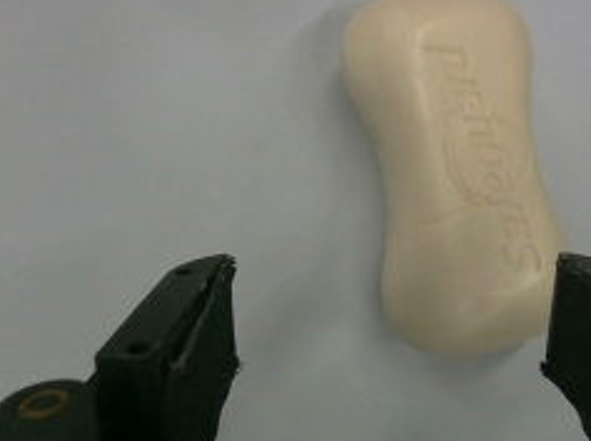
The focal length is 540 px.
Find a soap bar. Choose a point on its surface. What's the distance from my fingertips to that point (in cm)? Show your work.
Where the fingertips would meet: at (395, 287), depth ≈ 11.4 cm
Soap bar: at (435, 43), depth ≈ 13.4 cm
Ahead = object depth - fingertip depth = 13.4 - 11.4 = 2.0 cm
Right of the fingertips ≈ 1.2 cm
Down from the fingertips ≈ -5.9 cm
Straight-line distance = √(ahead² + right² + down²) = √(2.0² + 1.2² + (-5.9)²) = 6.3 cm
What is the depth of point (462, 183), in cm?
13.0
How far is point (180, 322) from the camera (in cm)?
7.5
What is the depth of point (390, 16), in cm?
13.5
